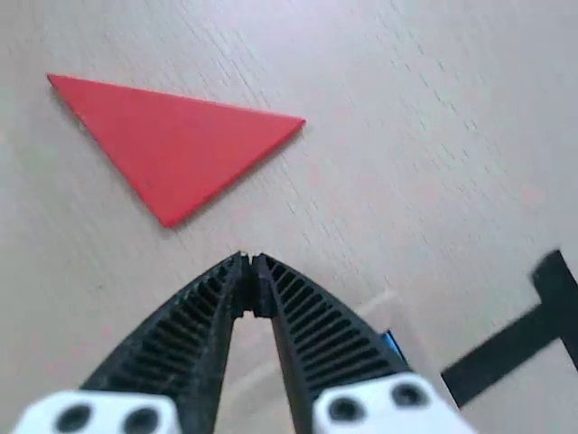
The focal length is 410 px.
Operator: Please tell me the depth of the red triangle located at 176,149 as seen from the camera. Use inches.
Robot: 6.4 inches.
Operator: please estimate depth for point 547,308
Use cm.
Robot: 18.5 centimeters.
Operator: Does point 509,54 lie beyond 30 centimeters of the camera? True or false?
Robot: False.
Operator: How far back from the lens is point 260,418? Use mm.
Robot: 167 millimeters.
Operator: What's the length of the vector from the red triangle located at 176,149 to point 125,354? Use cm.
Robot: 9.5 centimeters.
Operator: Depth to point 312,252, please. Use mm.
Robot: 170 millimeters.
